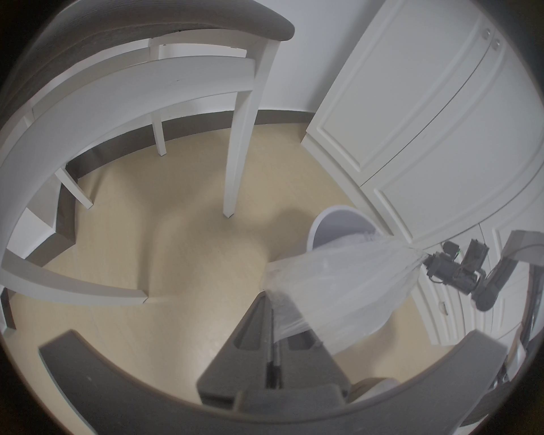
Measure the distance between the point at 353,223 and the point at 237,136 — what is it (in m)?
0.279

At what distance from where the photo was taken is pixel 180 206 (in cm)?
40.6

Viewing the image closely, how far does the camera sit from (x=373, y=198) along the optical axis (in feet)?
1.883

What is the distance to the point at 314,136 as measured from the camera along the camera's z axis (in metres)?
0.672

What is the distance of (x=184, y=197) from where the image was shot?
422mm

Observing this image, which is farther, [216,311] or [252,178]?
[252,178]

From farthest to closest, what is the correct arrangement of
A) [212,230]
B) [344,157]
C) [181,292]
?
[344,157], [212,230], [181,292]

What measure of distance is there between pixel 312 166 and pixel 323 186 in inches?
4.88

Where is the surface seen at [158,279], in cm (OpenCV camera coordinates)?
(-28.8, 15.5, 30.0)

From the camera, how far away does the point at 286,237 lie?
1.555 feet

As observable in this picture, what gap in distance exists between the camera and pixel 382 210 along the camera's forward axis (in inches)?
21.84

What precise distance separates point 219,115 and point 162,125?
0.249 meters

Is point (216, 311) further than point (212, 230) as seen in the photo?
No

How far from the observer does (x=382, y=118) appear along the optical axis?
0.402m

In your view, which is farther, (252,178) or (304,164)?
(304,164)

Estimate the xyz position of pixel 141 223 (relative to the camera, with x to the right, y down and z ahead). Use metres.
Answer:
(-0.380, 0.014, 0.341)

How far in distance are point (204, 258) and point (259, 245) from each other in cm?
16.2

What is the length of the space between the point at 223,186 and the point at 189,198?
0.122 m

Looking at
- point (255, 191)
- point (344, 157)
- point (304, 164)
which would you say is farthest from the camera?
point (304, 164)

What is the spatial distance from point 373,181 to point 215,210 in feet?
2.082

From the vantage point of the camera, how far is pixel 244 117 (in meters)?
0.182

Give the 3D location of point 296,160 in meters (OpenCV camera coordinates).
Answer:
(0.119, -0.280, 0.684)

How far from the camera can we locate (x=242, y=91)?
0.136 m
